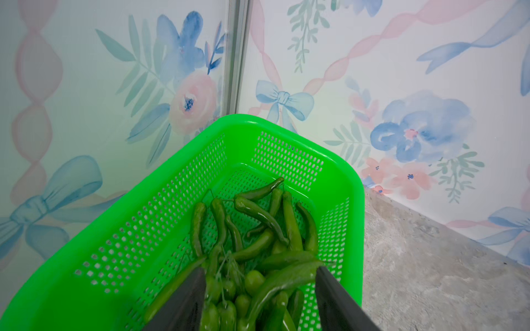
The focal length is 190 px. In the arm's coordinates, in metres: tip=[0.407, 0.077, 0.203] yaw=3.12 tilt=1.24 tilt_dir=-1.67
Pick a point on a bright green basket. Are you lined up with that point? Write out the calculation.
Bright green basket: at (94, 287)
Going straight down, the gripper lands at: (236, 310)
Gap right in the image ≈ -0.138 m
Gap up in the image ≈ 0.017 m
Image right, in the arm's axes = (cos(yaw), sin(yaw)) = (cos(3.12), sin(3.12)) = (-1.000, 0.022)
Image up, in the arm's axes = (-sin(yaw), cos(yaw)) = (-0.022, -1.000)
Move = gap right × image right + gap up × image up = -0.138 × (-1.000, 0.022) + 0.017 × (-0.022, -1.000) = (0.138, -0.020) m
New position = tip + move = (0.407, 0.077) + (0.138, -0.020) = (0.545, 0.057) m
Length of the move = √(0.138² + (-0.020)²) = 0.139 m
Lined up (within 0.02 m)? 0.139 ≥ 0.02, so no
